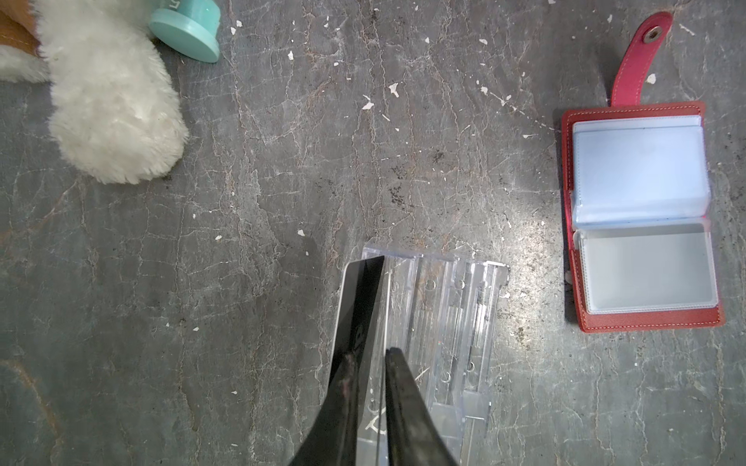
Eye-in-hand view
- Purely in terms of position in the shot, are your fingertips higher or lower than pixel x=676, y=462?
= Higher.
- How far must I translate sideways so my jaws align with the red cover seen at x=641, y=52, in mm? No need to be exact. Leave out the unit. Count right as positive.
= 200
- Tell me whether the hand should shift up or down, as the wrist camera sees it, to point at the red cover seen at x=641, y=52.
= up
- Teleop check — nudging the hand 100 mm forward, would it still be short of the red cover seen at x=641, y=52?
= Yes.
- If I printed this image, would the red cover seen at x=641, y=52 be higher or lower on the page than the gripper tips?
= Higher.
